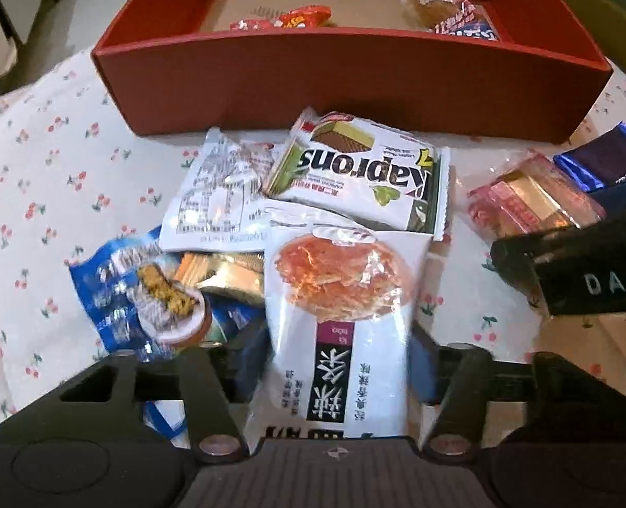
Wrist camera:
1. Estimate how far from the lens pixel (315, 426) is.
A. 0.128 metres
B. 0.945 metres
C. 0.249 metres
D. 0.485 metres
A
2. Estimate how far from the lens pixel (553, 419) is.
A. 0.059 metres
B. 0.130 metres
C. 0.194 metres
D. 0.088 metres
A
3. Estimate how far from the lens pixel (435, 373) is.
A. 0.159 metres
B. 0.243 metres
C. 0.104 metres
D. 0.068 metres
C
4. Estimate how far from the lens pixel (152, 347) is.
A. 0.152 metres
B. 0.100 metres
A
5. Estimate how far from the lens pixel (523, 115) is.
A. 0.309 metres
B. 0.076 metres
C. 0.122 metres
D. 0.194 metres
D
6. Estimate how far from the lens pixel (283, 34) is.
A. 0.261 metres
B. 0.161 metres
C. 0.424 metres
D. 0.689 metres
B
